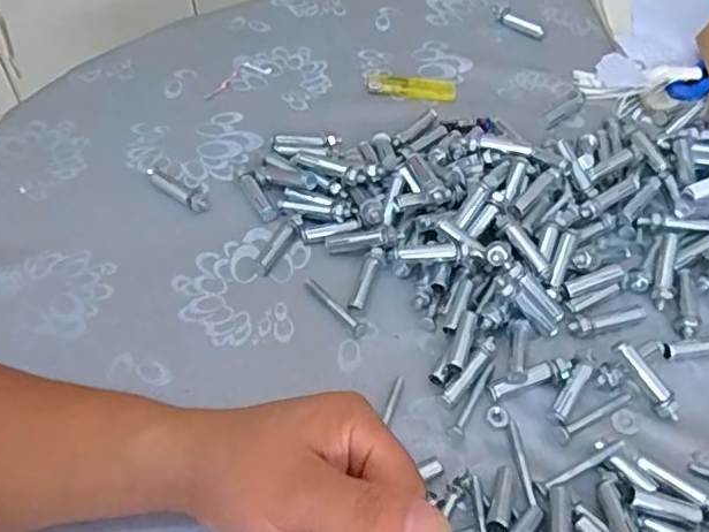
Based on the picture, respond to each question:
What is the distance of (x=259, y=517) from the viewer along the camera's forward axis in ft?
0.886

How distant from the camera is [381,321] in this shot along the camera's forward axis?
16.77 inches

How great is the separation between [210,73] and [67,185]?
16.1cm

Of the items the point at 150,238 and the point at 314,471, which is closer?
the point at 314,471

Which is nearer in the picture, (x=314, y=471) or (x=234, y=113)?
(x=314, y=471)

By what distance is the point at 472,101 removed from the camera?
562mm

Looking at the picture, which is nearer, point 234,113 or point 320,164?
point 320,164

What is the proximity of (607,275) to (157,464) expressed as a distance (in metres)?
0.310

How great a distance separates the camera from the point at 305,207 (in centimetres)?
47.1

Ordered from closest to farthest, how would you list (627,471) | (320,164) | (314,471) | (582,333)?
(314,471), (627,471), (582,333), (320,164)

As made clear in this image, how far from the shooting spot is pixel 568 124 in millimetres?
551

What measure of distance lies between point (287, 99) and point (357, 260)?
185 mm

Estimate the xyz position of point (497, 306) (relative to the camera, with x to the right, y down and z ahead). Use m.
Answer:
(0.092, 0.026, 0.413)

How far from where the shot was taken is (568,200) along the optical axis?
47.6 cm

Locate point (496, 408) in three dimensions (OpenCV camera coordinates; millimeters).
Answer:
(86, 86, 391)

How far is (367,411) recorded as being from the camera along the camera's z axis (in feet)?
0.936

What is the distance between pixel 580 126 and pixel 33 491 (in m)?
0.482

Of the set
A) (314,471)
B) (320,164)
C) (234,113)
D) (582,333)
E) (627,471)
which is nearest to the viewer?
(314,471)

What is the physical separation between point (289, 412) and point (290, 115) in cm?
32.2

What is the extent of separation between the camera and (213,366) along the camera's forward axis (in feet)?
1.327

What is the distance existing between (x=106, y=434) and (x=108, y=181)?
247 mm

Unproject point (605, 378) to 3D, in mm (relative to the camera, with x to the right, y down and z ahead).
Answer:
(157, 70, 404)

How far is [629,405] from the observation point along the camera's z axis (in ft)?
1.314
